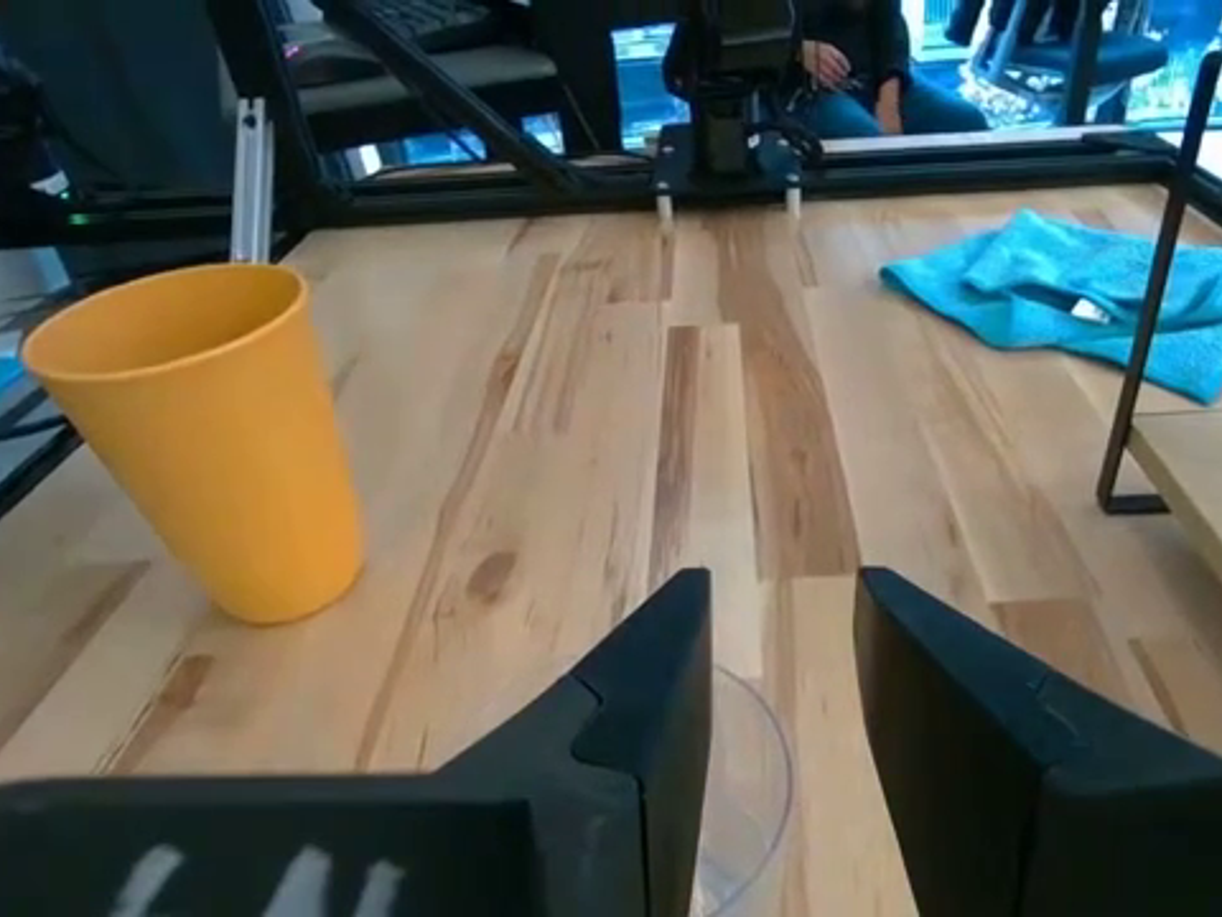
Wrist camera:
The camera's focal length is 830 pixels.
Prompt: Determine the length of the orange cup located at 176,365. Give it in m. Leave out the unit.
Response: 0.13

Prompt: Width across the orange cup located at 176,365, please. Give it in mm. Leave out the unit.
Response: 77

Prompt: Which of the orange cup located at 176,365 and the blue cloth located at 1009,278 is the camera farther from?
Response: blue cloth

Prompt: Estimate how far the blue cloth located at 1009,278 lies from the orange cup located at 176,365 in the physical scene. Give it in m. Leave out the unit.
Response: 0.45

